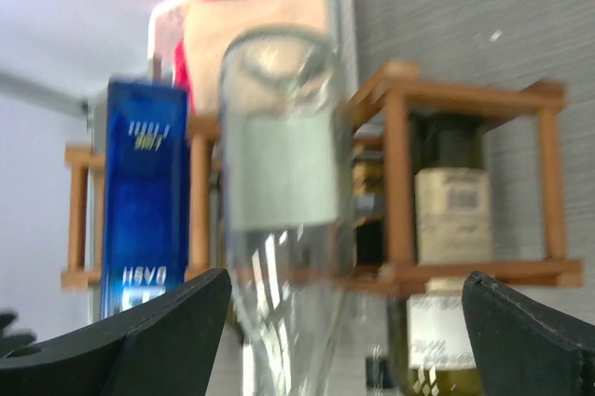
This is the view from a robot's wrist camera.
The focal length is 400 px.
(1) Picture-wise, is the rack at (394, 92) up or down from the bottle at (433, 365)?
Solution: up
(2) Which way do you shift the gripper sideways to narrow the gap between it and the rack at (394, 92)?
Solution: right
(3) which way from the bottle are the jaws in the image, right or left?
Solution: left
